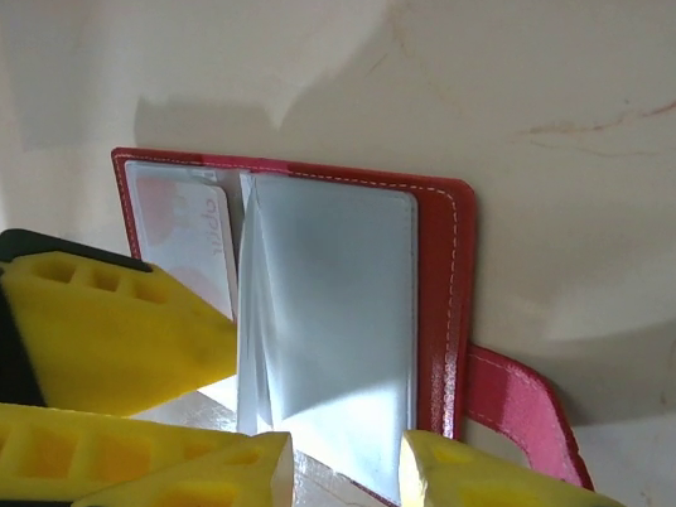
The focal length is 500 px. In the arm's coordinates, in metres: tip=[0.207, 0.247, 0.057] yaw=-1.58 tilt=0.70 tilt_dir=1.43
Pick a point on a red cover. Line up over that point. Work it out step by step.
Red cover: pixel (450, 304)
Spot straight below the gripper: (451, 368)
Gap right in the picture: about -0.002 m
Gap up in the picture: about 0.017 m
Picture right, in the arm's axes = (cos(yaw), sin(yaw)) = (cos(-1.58), sin(-1.58)) = (-0.009, -1.000)
Picture up, in the arm's axes = (-sin(yaw), cos(yaw)) = (1.000, -0.009)
Move = gap right * picture right + gap up * picture up = -0.002 * (-0.009, -1.000) + 0.017 * (1.000, -0.009) = (0.017, 0.002) m
Target = tip + move = (0.207, 0.247) + (0.017, 0.002) = (0.224, 0.249) m
Distance to move = sqrt(0.017^2 + 0.002^2) = 0.017 m
Lined up to begin with (within 0.02 m)? 0.017 < 0.02, so yes
